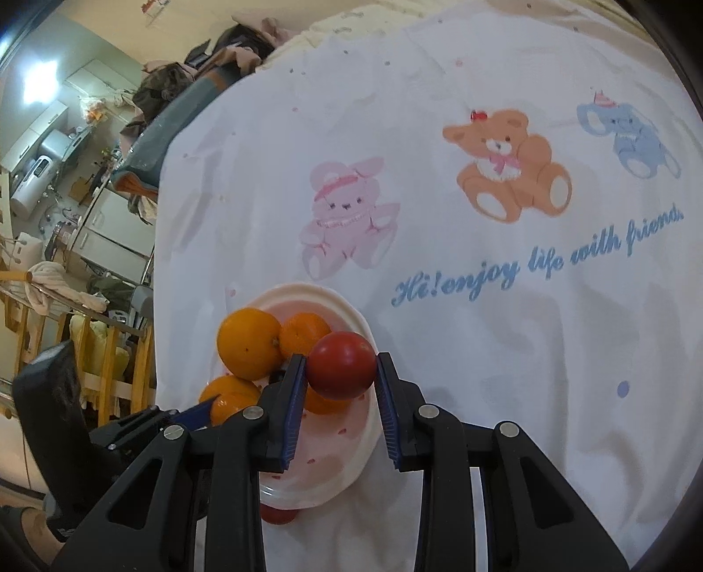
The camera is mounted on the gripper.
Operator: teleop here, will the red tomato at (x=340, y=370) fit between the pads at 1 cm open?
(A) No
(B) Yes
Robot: A
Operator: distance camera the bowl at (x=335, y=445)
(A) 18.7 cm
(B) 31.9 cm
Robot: A
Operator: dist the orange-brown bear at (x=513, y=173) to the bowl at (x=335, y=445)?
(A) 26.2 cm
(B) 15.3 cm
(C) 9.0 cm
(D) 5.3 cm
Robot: A
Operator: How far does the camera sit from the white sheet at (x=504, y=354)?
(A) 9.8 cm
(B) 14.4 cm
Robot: B
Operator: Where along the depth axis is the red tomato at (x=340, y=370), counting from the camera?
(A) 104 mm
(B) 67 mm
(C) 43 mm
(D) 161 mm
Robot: A
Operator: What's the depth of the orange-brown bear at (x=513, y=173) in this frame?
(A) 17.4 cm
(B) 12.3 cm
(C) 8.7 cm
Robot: A
